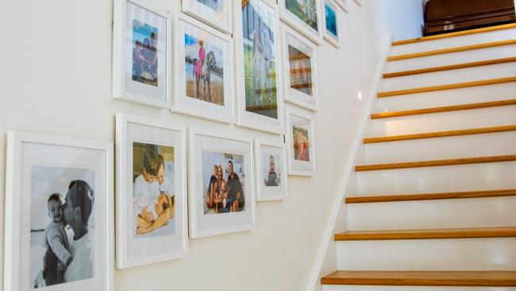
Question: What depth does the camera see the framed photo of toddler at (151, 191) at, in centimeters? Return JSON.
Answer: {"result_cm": 236.7}

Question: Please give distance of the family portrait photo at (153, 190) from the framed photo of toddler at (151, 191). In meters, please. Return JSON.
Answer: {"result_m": 0.013}

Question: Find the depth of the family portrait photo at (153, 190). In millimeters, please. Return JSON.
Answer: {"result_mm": 2378}

